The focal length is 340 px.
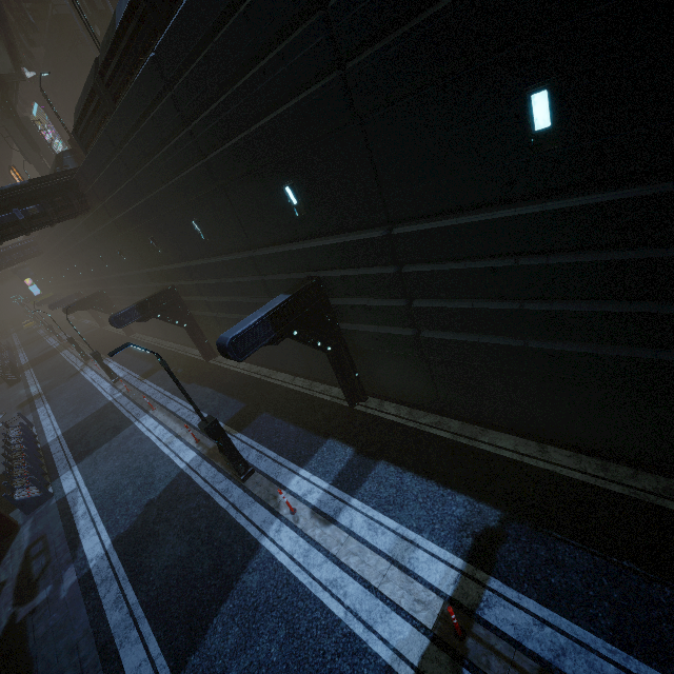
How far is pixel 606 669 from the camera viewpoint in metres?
5.06

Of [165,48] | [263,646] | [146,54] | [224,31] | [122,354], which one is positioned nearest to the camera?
[263,646]

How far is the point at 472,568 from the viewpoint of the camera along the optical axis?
6750 mm

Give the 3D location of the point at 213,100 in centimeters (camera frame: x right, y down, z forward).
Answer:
(-335, -640, 912)

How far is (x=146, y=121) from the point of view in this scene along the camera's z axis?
1139 cm

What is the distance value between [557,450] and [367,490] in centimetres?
485

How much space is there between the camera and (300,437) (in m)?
11.8

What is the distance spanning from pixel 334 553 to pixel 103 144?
17832 mm

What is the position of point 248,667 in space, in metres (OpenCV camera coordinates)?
(-1.76, 6.52, 6.66)

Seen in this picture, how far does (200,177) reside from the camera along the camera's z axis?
11242 millimetres

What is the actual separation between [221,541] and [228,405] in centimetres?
680

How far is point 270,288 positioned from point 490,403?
823cm

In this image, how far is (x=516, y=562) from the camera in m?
6.57

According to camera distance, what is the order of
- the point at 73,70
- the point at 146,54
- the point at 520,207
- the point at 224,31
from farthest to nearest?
the point at 73,70
the point at 146,54
the point at 224,31
the point at 520,207

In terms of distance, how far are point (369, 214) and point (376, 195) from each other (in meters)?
0.52

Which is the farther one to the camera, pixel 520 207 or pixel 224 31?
pixel 224 31

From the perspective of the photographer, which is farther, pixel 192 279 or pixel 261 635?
pixel 192 279

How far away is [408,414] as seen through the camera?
36.0ft

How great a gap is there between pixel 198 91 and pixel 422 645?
13539 millimetres

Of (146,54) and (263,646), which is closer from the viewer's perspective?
(263,646)

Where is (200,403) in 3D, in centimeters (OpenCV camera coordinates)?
(-666, 327, 1647)

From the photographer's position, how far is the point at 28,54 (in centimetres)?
3466

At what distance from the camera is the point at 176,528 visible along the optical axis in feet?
33.9
